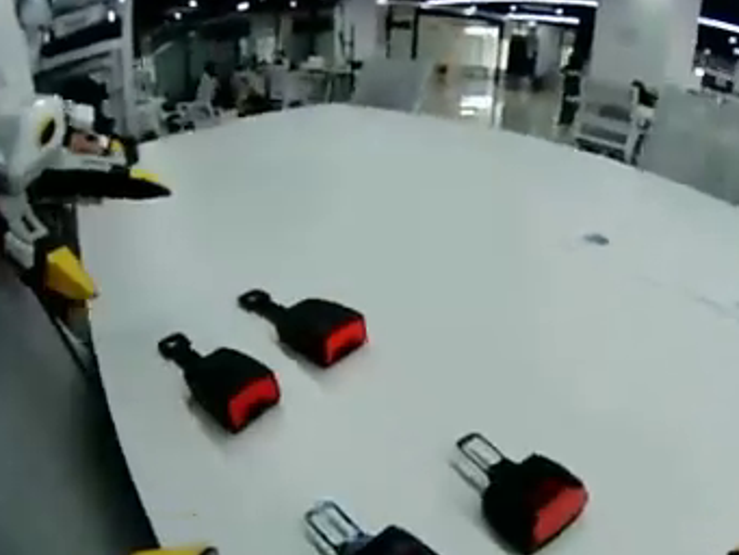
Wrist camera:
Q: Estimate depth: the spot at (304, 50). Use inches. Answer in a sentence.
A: The spot at (304, 50) lies at roughly 237 inches from the camera.
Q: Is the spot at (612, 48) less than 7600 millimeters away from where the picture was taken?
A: Yes.
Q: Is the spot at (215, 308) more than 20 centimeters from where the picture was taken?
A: Yes.
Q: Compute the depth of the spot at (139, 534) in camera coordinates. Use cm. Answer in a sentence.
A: In camera coordinates, the spot at (139, 534) has a depth of 24 centimeters.
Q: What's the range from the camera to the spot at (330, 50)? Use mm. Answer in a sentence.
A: The depth of the spot at (330, 50) is 5951 millimeters.
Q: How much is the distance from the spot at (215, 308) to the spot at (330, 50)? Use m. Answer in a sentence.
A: The spot at (215, 308) and the spot at (330, 50) are 6.39 meters apart.
